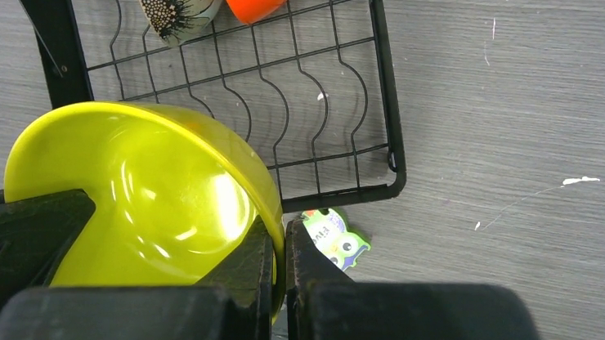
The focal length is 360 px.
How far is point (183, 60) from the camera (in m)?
0.340
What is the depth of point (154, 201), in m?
0.165
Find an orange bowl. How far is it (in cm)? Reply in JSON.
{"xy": [262, 2], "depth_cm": 25.7}
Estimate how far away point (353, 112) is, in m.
0.325
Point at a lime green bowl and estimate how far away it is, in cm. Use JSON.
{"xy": [176, 180], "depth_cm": 16.1}
